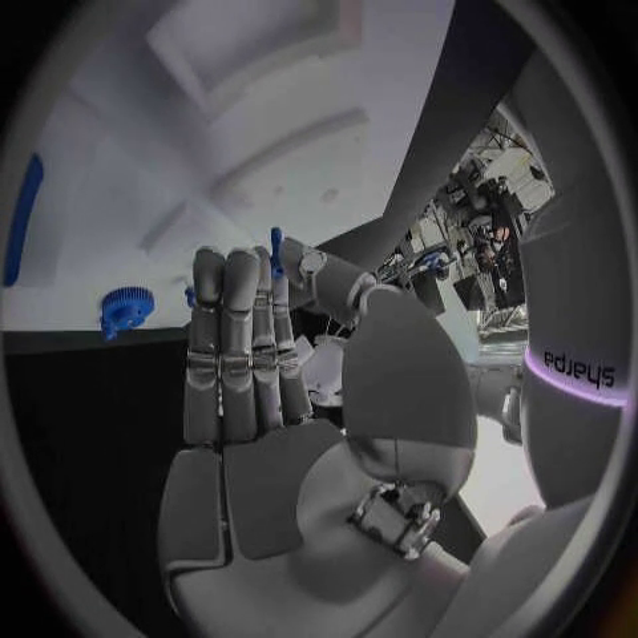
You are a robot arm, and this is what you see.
Query: How far apart, point to point, are pixel column 435, row 174 and pixel column 351, row 215 (millimeters)?
Result: 129 millimetres
Query: I need to know: is pixel column 452, row 165 nearer the camera than pixel column 214, row 193 is?
Result: No
Query: Under 100 millimetres from the camera, pixel column 435, row 174?
Result: No
Query: Give the depth of pixel column 212, row 223 relative to the camera. (in millimeters)
Result: 123 millimetres
Query: Which sits in front relative to the camera, pixel column 351, row 215 or pixel column 178, row 176?
Result: Pixel column 178, row 176
Query: How much distance separates the camera from pixel column 370, row 214 (millimeters)?
Result: 226 millimetres
